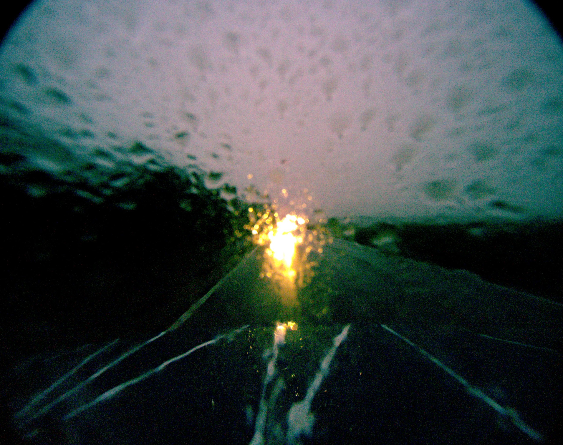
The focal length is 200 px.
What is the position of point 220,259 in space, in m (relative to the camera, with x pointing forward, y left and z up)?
(10.39, 3.28, -1.84)

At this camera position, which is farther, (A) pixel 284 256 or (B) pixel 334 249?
(B) pixel 334 249

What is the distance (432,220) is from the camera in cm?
228

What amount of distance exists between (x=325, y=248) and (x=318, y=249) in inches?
38.6

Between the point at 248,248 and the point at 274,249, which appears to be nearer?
the point at 274,249

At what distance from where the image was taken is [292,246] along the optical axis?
13.5 metres

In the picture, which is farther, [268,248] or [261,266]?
[268,248]

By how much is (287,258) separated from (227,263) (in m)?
2.76

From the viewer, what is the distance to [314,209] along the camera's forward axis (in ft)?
8.40

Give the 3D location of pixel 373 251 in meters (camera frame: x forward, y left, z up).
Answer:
(11.71, -5.41, -1.56)

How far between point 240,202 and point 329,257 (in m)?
29.3

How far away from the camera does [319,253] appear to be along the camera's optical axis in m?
10.4

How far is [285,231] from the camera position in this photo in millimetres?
27872

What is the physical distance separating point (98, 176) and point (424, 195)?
12.2 m

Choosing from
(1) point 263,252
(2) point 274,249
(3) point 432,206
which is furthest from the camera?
(2) point 274,249

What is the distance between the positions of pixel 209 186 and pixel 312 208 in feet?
59.0

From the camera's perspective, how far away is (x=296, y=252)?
10.9 meters

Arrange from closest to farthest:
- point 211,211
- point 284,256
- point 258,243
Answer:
point 284,256, point 258,243, point 211,211

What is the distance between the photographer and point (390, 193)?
93.8 inches

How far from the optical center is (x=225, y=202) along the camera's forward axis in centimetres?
2840

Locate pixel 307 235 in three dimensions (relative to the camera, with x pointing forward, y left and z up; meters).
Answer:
(24.17, -3.04, -1.34)

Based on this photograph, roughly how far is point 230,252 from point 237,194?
78.3ft

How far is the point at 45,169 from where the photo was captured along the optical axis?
27.7ft
